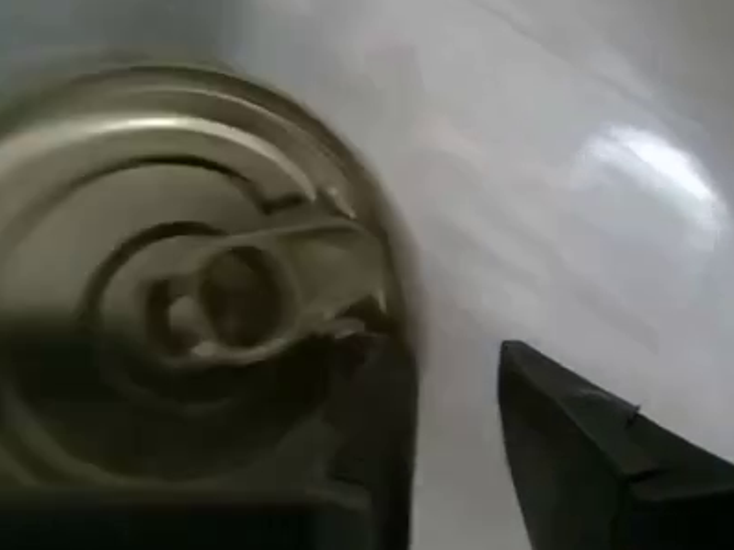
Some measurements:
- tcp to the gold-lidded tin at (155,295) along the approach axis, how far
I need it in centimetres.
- About 1.1 cm.
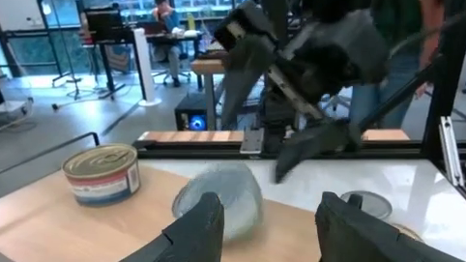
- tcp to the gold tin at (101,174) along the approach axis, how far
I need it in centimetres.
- About 22.1 cm.
